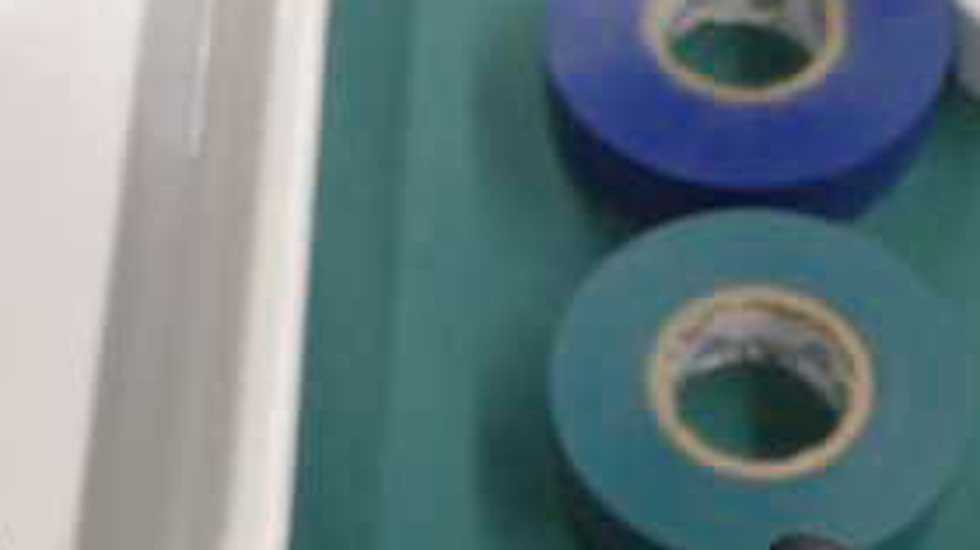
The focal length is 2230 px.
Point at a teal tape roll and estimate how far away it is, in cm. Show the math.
Position in the image: (792, 296)
Endpoints: (561, 457), (952, 324)
Apparent size = √((952 - 561)² + (457 - 324)²) = 413 px
True size ≈ 7.1 cm
Depth = focal length · true size / apparent size = 2230 · 7.1 / 413 = 38.3 cm
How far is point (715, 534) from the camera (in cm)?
36.1
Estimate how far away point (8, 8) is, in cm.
44.2
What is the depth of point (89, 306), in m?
0.41
